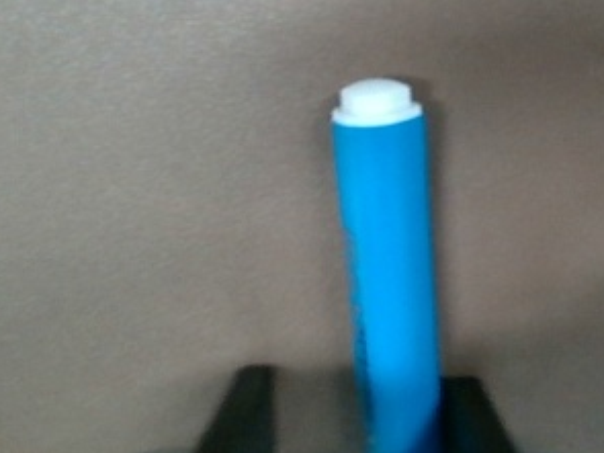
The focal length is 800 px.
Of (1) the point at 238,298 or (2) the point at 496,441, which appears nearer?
(2) the point at 496,441

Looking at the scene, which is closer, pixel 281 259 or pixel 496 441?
pixel 496 441

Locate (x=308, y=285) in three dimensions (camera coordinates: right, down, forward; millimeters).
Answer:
(2, 11, 155)

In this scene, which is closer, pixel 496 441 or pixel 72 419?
pixel 496 441

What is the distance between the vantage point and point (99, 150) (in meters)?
0.156

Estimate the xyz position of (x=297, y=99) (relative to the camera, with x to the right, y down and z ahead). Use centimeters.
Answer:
(-0.1, -2.3, 14.4)

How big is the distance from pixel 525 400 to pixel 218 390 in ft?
0.199

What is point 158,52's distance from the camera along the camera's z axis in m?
0.147

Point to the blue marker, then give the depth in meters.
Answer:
(390,292), 0.140 meters

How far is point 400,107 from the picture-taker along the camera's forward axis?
0.133m

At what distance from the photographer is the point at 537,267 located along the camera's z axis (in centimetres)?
14.5

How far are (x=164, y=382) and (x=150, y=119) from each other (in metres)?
0.053

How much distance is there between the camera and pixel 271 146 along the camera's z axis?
0.148 m

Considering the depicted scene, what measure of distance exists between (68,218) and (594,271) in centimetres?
10.1

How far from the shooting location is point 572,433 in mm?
154

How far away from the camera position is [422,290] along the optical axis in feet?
0.461

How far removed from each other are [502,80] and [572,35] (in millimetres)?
14

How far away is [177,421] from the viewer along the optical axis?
171 millimetres
